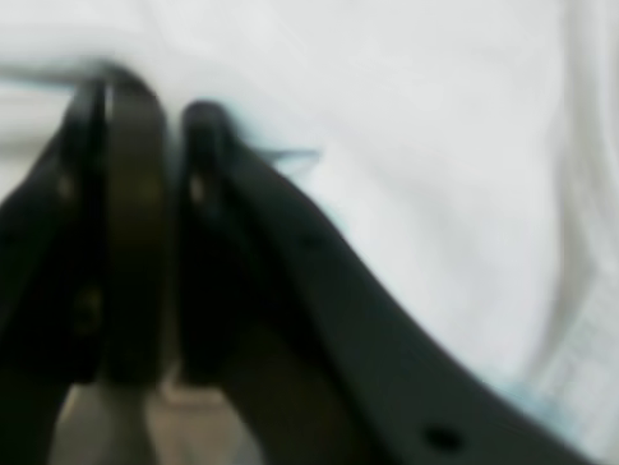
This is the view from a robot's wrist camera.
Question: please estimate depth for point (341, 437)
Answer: Roughly 6.8 centimetres.

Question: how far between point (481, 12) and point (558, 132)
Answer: Roughly 2.8 centimetres.

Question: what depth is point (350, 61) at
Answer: Roughly 15.2 centimetres.

